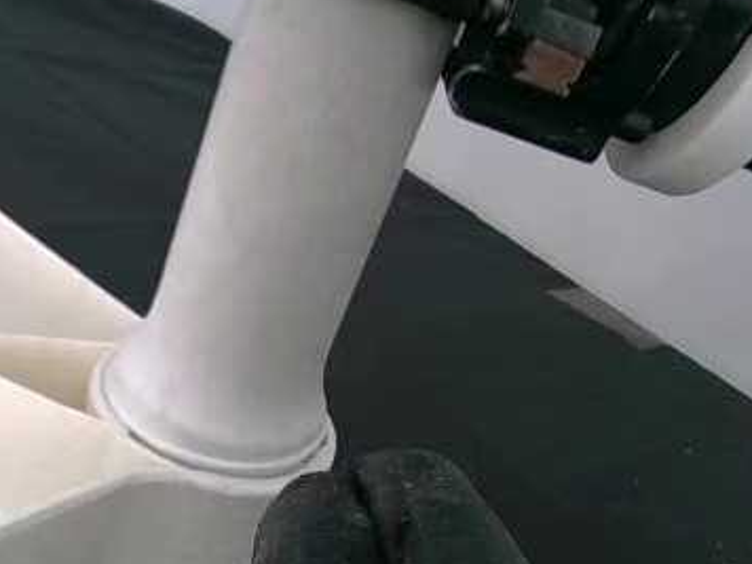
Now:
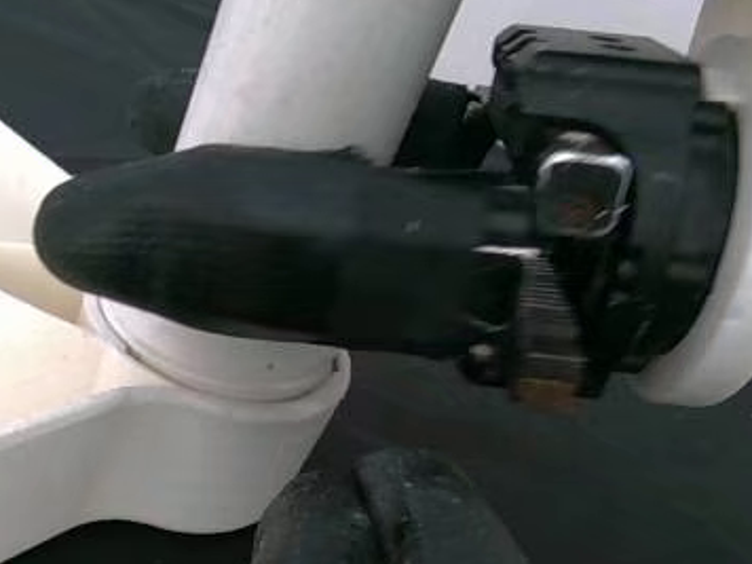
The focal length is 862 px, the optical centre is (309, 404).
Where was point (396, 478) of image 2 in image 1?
on the gripper
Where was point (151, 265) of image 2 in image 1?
moved
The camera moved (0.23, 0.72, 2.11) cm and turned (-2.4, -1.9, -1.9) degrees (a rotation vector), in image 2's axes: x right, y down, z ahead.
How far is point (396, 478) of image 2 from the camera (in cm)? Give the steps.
Match in image 1: it moves with the camera, so can't triangulate
Depth by eye ≈ 8.4 cm
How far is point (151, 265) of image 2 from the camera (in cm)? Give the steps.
Match in image 1: it moved, so can't triangulate
Depth by eye ≈ 13.3 cm
